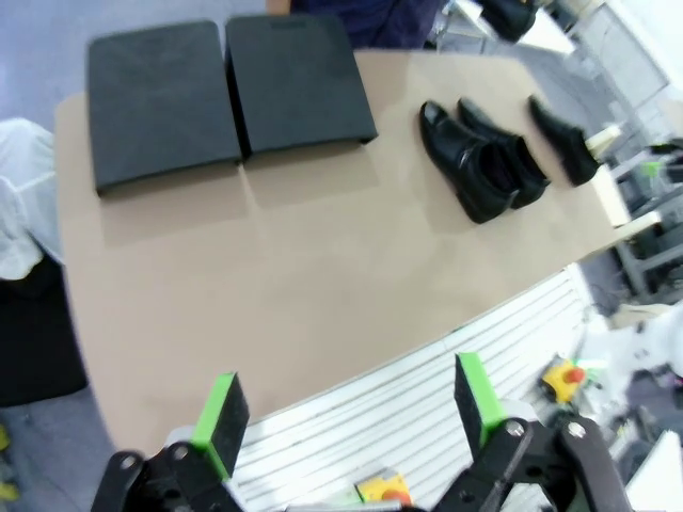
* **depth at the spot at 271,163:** 60 cm
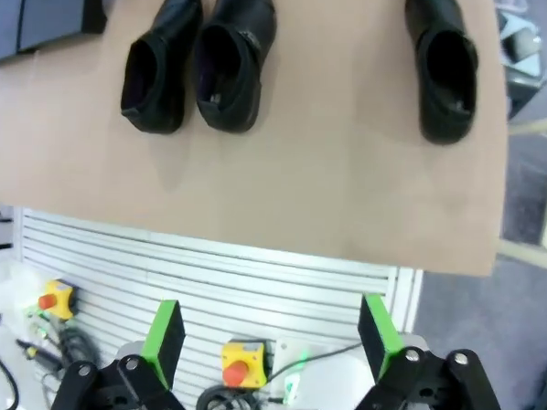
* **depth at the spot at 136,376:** 9 cm
